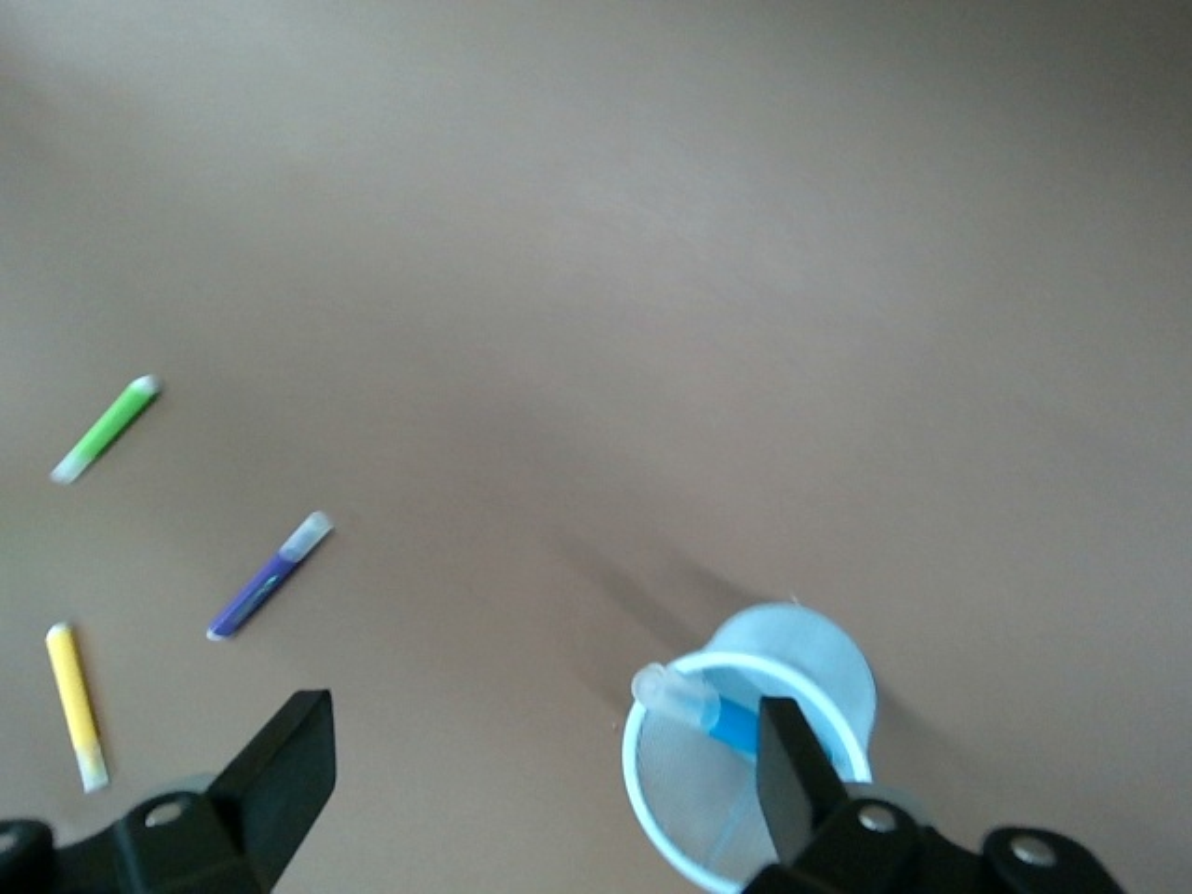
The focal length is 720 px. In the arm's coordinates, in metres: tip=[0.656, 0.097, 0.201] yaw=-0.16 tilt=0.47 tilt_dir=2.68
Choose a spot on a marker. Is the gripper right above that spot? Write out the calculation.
Marker: pixel (317, 526)
Where the gripper would land: (754, 580)
Gap right in the image ≈ -0.276 m
Gap up in the image ≈ 0.018 m
Image right, in the arm's axes = (cos(yaw), sin(yaw)) = (cos(-0.16), sin(-0.16)) = (0.987, -0.159)
Image up, in the arm's axes = (-sin(yaw), cos(yaw)) = (0.159, 0.987)
Move = gap right * image right + gap up * image up = -0.276 * (0.987, -0.159) + 0.018 * (0.159, 0.987) = (-0.270, 0.062) m
New position = tip + move = (0.656, 0.097) + (-0.270, 0.062) = (0.386, 0.159) m
Length of the move = sqrt((-0.270)^2 + 0.062^2) = 0.277 m
Lined up (within 0.02 m)? 0.277 >= 0.02, so no
